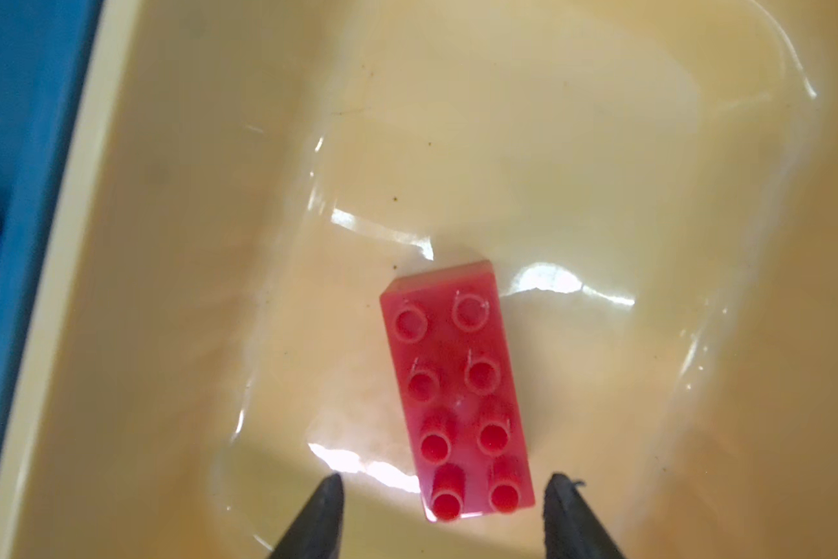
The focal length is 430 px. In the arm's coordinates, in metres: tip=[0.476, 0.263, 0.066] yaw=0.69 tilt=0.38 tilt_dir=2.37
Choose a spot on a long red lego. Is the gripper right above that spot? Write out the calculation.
Long red lego: at (457, 389)
Going straight down, the gripper lands at: (439, 443)
Gap right in the image ≈ 0.004 m
Gap up in the image ≈ 0.013 m
Image right, in the arm's axes = (cos(yaw), sin(yaw)) = (cos(0.69), sin(0.69)) = (0.771, 0.637)
Image up, in the arm's axes = (-sin(yaw), cos(yaw)) = (-0.637, 0.771)
Move = gap right × image right + gap up × image up = 0.004 × (0.771, 0.637) + 0.013 × (-0.637, 0.771) = (-0.005, 0.013) m
Goal = tip + move = (0.476, 0.263) + (-0.005, 0.013) = (0.471, 0.276) m
Distance to move = √((-0.005)² + 0.013²) = 0.014 m
Lined up (within 0.02 m)? 0.014 < 0.02, so yes
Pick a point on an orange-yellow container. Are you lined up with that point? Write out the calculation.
Orange-yellow container: at (794, 345)
Going straight down, the gripper lands at: (439, 443)
Gap right in the image ≈ 0.089 m
Gap up in the image ≈ 0.026 m
Image right, in the arm's axes = (cos(yaw), sin(yaw)) = (cos(0.69), sin(0.69)) = (0.771, 0.637)
Image up, in the arm's axes = (-sin(yaw), cos(yaw)) = (-0.637, 0.771)
Move = gap right × image right + gap up × image up = 0.089 × (0.771, 0.637) + 0.026 × (-0.637, 0.771) = (0.052, 0.077) m
Goal = tip + move = (0.476, 0.263) + (0.052, 0.077) = (0.528, 0.340) m
Distance to move = √(0.052² + 0.077²) = 0.093 m
Lined up (within 0.02 m)? 0.093 ≥ 0.02, so no
